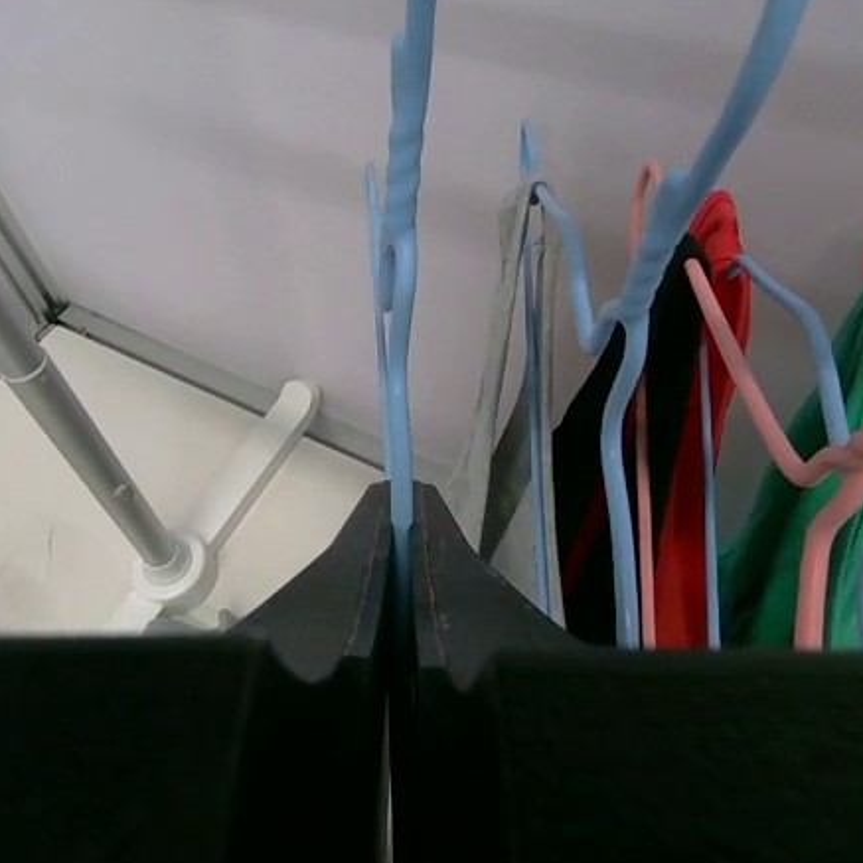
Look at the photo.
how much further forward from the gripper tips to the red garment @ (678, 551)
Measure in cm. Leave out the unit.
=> 5.0
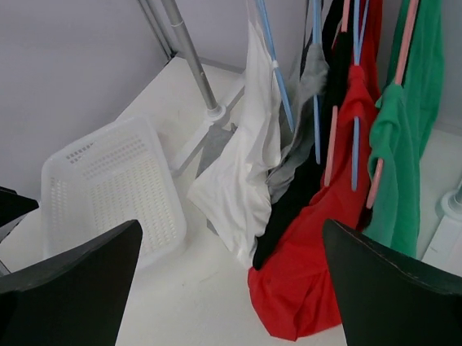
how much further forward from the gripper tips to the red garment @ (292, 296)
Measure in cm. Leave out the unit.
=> 9.9
